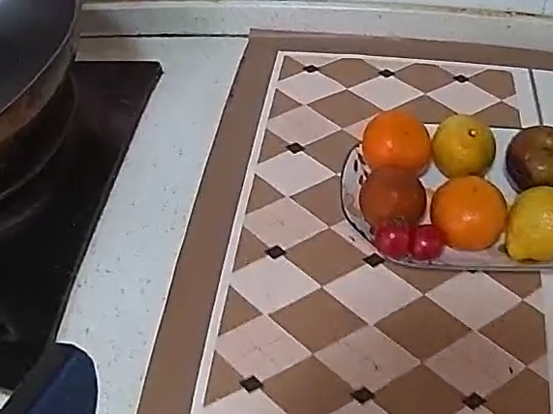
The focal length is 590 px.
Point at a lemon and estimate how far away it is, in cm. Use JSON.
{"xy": [544, 222], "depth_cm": 43.4}
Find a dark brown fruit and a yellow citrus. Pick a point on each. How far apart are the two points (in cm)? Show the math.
Dark brown fruit: at (541, 158), depth ≈ 47.5 cm
Yellow citrus: at (464, 145), depth ≈ 49.1 cm
Gap in the image plane ≈ 6.5 cm
Depth gap = 49.1 - 47.5 = 1.6 cm
Straight-line distance = √(gap in the image plane² + depth gap²) = √(6.5² + 1.6²) = 6.7 cm
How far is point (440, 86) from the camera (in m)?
0.621
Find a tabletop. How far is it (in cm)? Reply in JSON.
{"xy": [133, 254], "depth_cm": 49.0}
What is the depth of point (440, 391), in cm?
41.0
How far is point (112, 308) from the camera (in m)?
0.456
